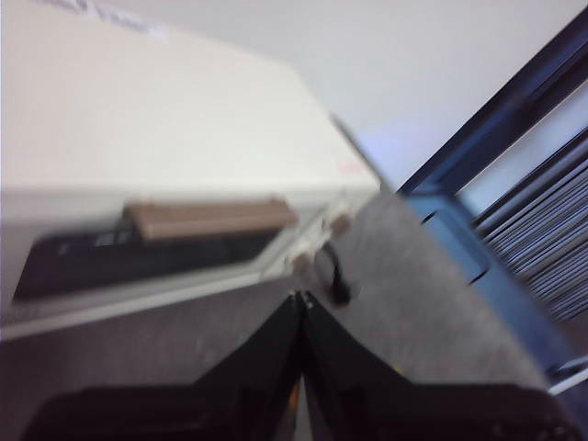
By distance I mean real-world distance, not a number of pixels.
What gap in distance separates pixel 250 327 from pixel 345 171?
217mm

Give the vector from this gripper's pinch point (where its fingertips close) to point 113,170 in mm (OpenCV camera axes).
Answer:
(-113, -60, 128)

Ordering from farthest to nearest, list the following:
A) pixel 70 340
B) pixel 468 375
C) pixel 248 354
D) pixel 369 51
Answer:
pixel 369 51, pixel 468 375, pixel 70 340, pixel 248 354

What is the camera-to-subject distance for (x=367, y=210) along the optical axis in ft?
2.91

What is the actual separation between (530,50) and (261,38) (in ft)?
3.28

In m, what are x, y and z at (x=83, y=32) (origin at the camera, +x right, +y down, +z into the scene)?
(-0.169, -0.147, 0.326)

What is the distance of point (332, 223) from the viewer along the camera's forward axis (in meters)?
0.44

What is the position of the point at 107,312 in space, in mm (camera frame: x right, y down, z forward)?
(-166, 79, 361)

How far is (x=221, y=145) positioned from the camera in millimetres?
338

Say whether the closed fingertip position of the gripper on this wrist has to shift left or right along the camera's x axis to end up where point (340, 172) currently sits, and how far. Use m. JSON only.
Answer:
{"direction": "right", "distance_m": 0.040}

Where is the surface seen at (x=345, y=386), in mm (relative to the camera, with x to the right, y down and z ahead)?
(8, 29, 74)

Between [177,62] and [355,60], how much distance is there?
0.66 meters

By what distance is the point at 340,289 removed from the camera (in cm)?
64.6

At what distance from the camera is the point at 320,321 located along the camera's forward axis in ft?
0.35

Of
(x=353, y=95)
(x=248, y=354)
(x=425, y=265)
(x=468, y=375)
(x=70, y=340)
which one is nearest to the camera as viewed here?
(x=248, y=354)

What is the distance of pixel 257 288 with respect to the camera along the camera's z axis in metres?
0.55

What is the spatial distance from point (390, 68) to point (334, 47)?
0.721 feet

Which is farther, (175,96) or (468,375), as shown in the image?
(468,375)

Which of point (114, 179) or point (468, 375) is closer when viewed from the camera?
point (114, 179)

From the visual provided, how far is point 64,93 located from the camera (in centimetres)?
26.9

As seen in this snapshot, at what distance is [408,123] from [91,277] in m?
1.18

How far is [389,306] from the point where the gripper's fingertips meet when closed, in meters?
0.61

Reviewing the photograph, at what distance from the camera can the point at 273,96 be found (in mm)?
465

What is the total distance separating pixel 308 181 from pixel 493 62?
3.818ft

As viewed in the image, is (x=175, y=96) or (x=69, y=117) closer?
(x=69, y=117)

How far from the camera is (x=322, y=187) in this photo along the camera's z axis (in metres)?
0.39

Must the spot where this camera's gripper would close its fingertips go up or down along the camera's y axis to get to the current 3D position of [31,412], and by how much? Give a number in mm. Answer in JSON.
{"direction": "down", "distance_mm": 117}
